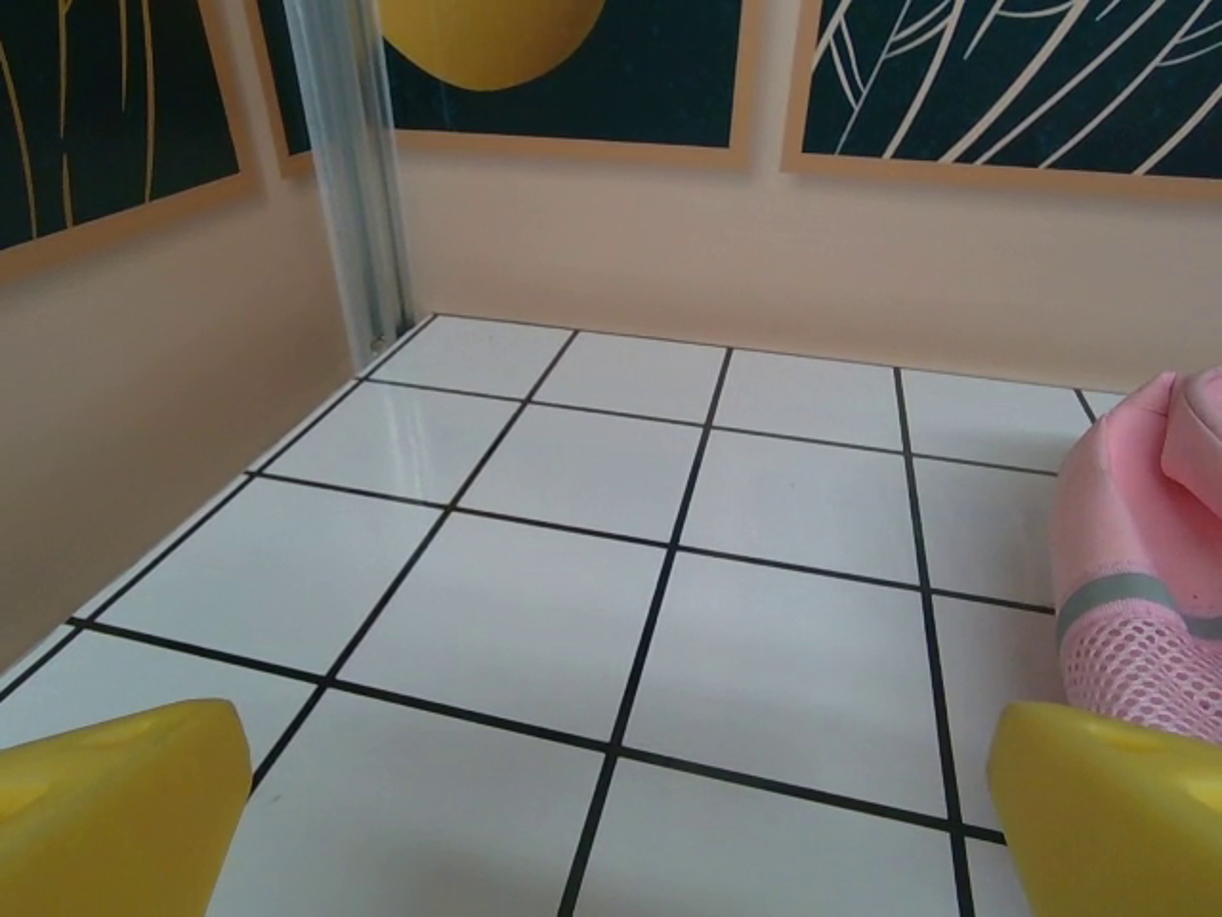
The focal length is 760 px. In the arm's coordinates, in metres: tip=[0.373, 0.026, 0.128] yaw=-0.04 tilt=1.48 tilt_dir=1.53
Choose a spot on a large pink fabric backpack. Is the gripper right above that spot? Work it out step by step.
Large pink fabric backpack: at (1138, 495)
Going straight down, the gripper lands: below the picture
Offset right in the picture ≈ 0.158 m
Offset up in the picture ≈ 0.124 m
Picture right, in the arm's axes = (cos(yaw), sin(yaw)) = (cos(-0.04), sin(-0.04)) = (0.999, -0.040)
Picture up, in the arm's axes = (-sin(yaw), cos(yaw)) = (0.040, 0.999)
Move = offset right × picture right + offset up × picture up = 0.158 × (0.999, -0.040) + 0.124 × (0.040, 0.999) = (0.163, 0.118) m
Target = tip + move = (0.373, 0.026) + (0.163, 0.118) = (0.536, 0.144) m
Distance to move = √(0.163² + 0.118²) = 0.201 m
Lined up (within 0.02 m)? 0.201 ≥ 0.02, so no
